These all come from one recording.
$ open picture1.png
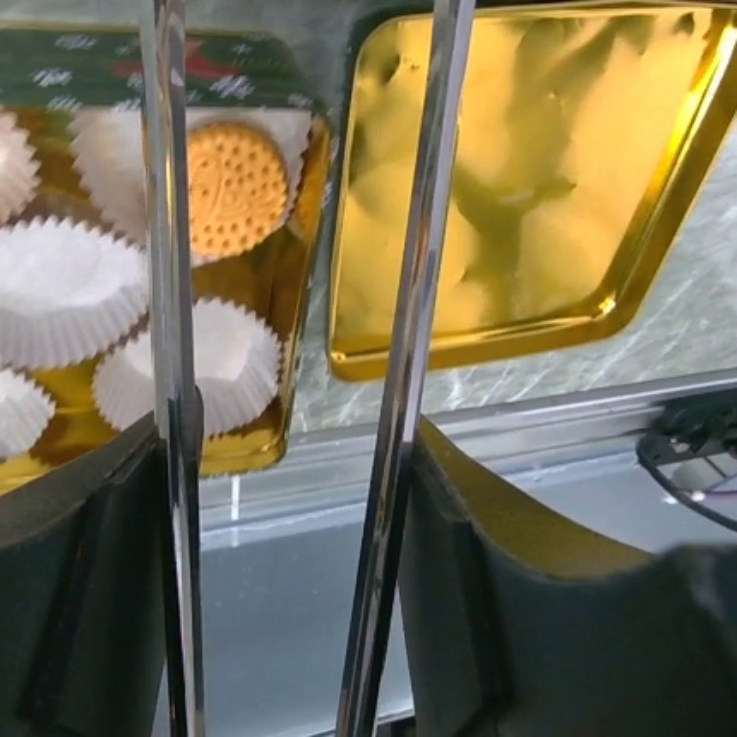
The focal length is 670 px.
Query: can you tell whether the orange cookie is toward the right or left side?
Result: left
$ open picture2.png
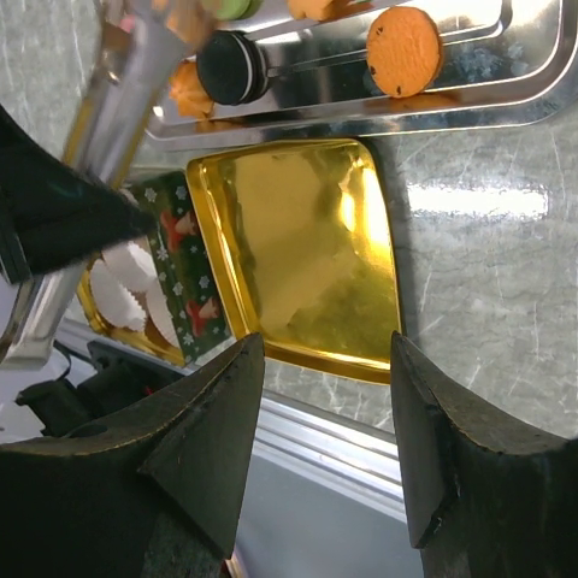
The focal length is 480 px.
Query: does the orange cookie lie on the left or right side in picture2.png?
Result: right
